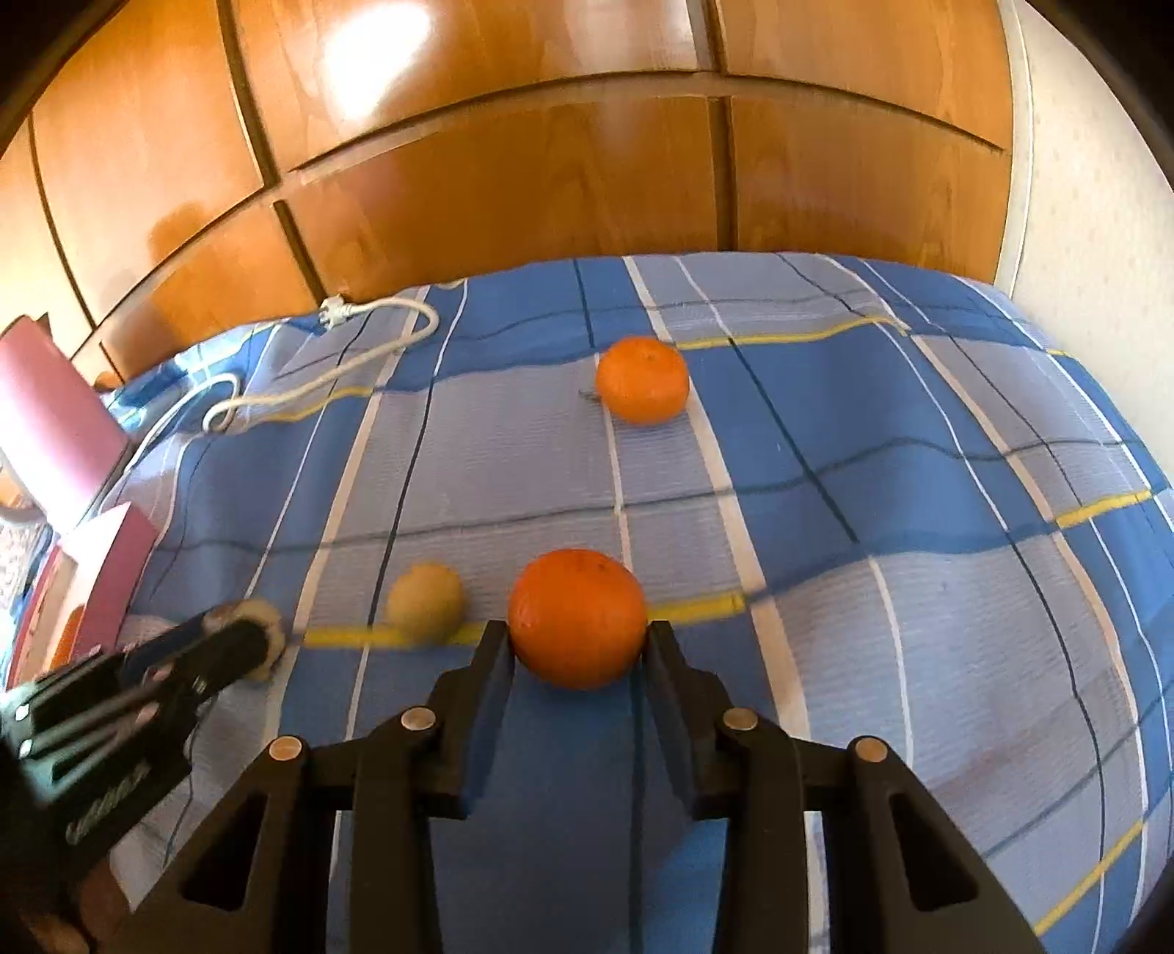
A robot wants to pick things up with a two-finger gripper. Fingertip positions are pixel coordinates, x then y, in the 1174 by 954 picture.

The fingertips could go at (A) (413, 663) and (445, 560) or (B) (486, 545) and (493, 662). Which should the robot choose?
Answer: A

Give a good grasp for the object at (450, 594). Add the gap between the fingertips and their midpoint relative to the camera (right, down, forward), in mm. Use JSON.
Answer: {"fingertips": [[423, 669], [440, 557]], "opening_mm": 43, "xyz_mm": [-49, 33, 145]}

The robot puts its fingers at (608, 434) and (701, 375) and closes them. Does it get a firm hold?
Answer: Yes

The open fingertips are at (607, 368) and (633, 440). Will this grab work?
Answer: Yes

